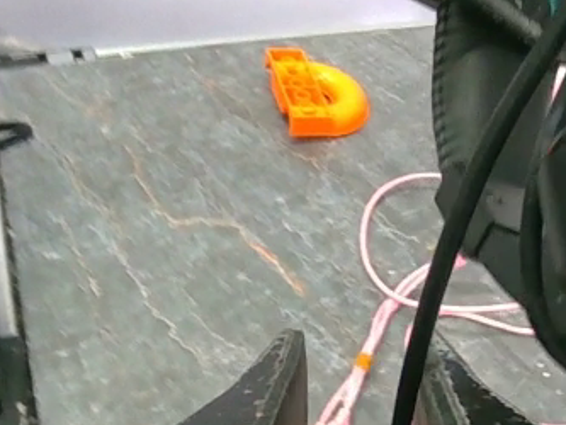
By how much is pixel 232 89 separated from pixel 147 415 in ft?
1.028

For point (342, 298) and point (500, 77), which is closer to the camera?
point (500, 77)

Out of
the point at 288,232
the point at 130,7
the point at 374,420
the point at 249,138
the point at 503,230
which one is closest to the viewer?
the point at 503,230

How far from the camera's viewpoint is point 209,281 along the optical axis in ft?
1.571

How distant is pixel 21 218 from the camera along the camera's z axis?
0.509m

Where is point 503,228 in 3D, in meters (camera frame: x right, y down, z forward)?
(0.046, 0.003, 0.148)

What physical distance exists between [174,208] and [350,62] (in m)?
0.244

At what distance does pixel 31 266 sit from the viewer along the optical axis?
0.481 metres

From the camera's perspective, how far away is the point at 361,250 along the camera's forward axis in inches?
19.93

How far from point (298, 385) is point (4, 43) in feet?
2.129

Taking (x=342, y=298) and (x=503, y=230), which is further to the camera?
(x=342, y=298)

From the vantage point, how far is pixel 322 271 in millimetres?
491

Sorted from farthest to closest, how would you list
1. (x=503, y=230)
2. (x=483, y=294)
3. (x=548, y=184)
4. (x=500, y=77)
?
(x=483, y=294)
(x=500, y=77)
(x=503, y=230)
(x=548, y=184)

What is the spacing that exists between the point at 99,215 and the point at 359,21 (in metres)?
0.399

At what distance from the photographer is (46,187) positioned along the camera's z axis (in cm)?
53.3

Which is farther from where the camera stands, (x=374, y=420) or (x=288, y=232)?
(x=288, y=232)

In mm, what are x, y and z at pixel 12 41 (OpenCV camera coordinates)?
(-238, -151, 697)

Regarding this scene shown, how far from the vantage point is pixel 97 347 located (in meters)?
0.437

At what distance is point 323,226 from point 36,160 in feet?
0.697

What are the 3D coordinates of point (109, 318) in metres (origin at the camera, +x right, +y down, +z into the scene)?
(-0.103, 0.065, 0.454)

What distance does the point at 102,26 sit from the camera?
28.37 inches

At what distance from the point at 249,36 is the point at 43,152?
28.1 cm

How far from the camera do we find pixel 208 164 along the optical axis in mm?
562
